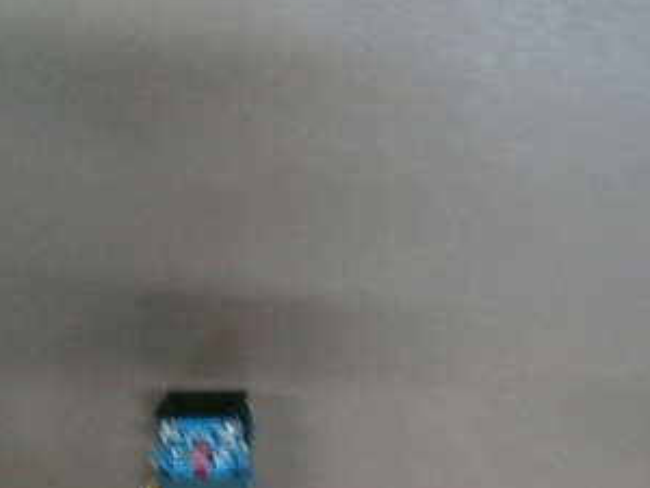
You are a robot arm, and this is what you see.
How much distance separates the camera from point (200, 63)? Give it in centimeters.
29.0 cm
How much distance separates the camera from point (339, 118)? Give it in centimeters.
29.3 cm
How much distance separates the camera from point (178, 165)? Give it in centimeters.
29.9 cm
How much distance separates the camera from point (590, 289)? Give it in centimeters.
30.5 cm
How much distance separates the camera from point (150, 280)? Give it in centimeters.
31.0 cm
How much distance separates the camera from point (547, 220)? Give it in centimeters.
29.9 cm
